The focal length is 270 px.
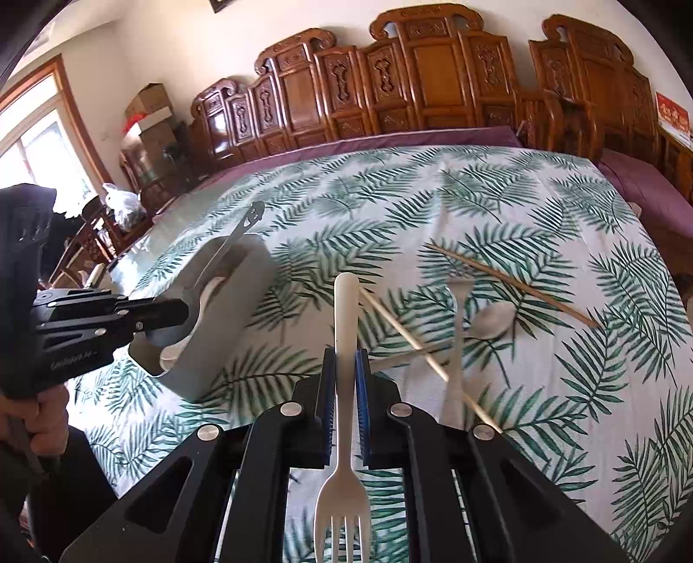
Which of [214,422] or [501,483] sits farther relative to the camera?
[214,422]

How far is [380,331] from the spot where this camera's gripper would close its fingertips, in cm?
10.7

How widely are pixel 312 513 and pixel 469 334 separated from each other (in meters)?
0.186

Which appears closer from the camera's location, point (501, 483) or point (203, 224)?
point (501, 483)

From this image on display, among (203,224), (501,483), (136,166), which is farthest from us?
(136,166)

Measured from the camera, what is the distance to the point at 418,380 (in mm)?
192

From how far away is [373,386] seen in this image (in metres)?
0.093

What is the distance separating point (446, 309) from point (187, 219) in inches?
29.26

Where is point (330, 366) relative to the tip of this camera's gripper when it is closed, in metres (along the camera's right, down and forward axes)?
(-0.007, -0.006, -0.022)

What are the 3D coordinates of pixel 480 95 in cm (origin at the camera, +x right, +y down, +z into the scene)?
(57.4, -83.3, 78.8)

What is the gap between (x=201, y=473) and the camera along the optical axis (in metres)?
0.049

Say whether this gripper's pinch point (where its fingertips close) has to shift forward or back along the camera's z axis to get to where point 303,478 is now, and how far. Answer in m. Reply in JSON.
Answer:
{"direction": "forward", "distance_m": 0.030}

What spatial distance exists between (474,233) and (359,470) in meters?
0.274

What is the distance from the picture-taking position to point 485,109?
81.8 centimetres

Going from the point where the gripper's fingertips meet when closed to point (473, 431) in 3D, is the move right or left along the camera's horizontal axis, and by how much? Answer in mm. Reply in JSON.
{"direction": "right", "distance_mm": 38}

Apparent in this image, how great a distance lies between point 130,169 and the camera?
1350 mm

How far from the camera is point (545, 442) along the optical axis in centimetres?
12.3

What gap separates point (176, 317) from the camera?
15.5cm

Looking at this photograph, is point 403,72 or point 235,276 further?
point 403,72

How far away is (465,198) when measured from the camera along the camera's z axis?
34.0 centimetres

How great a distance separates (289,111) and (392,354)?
1476 mm

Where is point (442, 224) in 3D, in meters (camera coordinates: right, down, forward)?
(0.122, -0.085, 0.313)

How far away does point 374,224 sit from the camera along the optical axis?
35.1 cm

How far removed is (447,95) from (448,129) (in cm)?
17.0

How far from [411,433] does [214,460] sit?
5.6cm

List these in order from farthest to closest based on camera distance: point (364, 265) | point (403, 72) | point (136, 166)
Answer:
point (136, 166)
point (403, 72)
point (364, 265)

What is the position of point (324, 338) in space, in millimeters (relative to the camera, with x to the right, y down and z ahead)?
(-19, 42, 245)
